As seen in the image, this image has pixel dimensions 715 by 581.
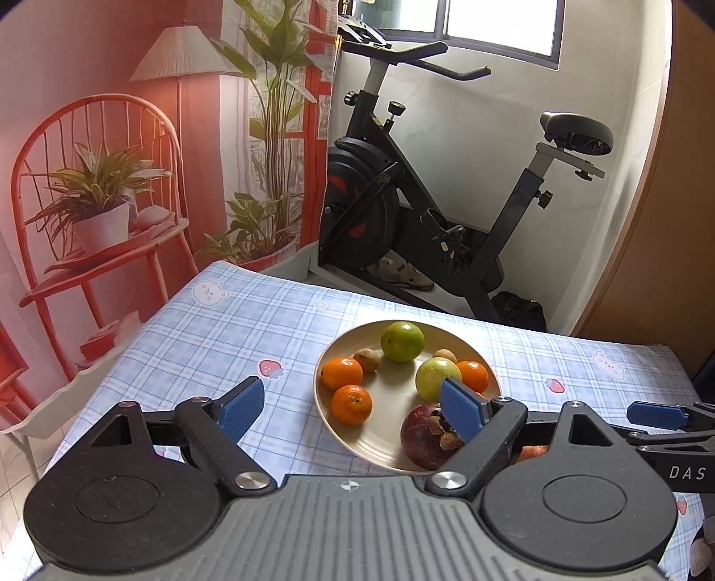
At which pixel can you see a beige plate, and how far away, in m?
[387,402], 0.323 m

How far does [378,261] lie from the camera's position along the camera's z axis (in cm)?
134.4

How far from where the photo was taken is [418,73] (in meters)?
1.05

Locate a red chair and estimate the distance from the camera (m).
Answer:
[167,234], 0.705 m

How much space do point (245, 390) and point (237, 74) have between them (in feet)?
2.66

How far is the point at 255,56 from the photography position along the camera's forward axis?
640 mm

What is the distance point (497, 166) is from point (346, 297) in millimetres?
942

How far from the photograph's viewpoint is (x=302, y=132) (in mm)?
892

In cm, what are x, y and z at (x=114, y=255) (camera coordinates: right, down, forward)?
(-52.9, -10.0, 60.2)

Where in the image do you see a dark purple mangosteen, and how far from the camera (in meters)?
(425, 440), 0.244 meters

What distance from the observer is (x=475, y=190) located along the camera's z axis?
45.97 inches

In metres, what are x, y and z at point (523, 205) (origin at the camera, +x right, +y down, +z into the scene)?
(0.478, -0.264, 0.810)

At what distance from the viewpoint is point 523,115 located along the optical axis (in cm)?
91.0

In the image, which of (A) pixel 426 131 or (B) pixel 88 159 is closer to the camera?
(B) pixel 88 159

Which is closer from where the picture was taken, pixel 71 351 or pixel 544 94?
pixel 71 351

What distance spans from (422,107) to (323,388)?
1.20 m

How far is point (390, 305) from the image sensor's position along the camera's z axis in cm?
47.5

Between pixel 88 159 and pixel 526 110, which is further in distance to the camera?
pixel 526 110

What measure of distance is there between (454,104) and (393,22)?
0.55 meters

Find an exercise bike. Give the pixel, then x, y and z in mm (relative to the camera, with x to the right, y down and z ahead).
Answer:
(414, 178), at (200, -382, 987)

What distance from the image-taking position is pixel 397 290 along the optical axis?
128.9 cm
